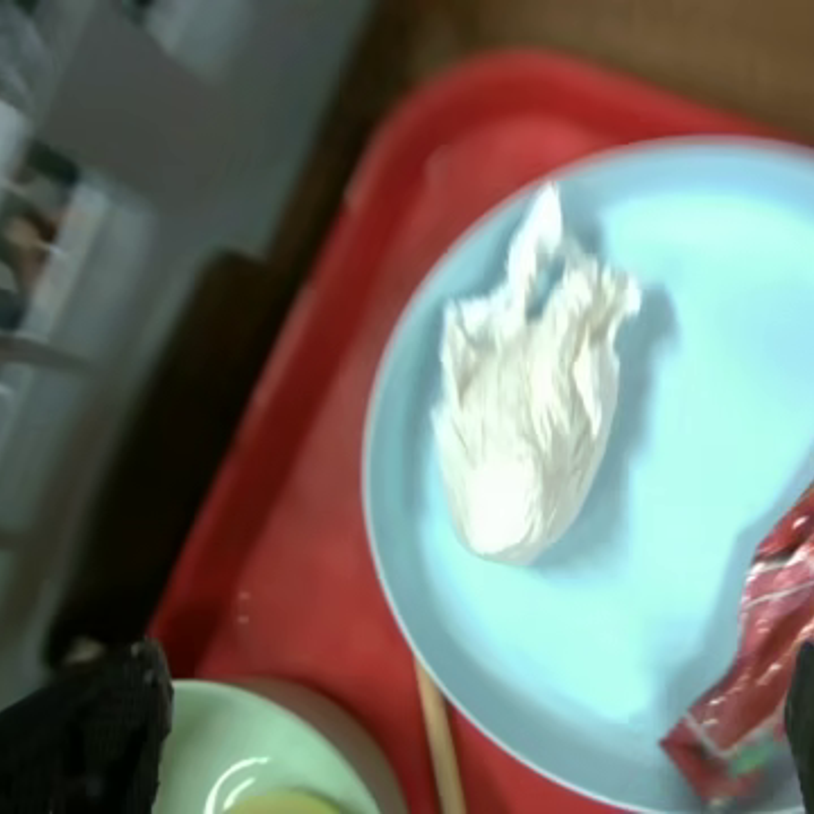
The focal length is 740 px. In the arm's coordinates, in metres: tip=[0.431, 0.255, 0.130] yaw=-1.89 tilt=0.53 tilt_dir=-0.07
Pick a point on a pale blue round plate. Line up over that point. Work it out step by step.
Pale blue round plate: at (797, 263)
Going straight down, the gripper lands at: (539, 559)
Error right in the picture: about 0.075 m
Error up in the picture: about 0.086 m
Picture right, in the arm's axes = (cos(yaw), sin(yaw)) = (cos(-1.89), sin(-1.89)) = (-0.314, -0.949)
Picture up, in the arm's axes = (-sin(yaw), cos(yaw)) = (0.949, -0.314)
Move = error right * picture right + error up * picture up = 0.075 * (-0.314, -0.949) + 0.086 * (0.949, -0.314) = (0.058, -0.098) m
New position = tip + move = (0.431, 0.255) + (0.058, -0.098) = (0.489, 0.157) m
Distance to move = sqrt(0.058^2 + (-0.098)^2) = 0.114 m
Lined up before moving (within 0.02 m)? 0.114 >= 0.02, so no
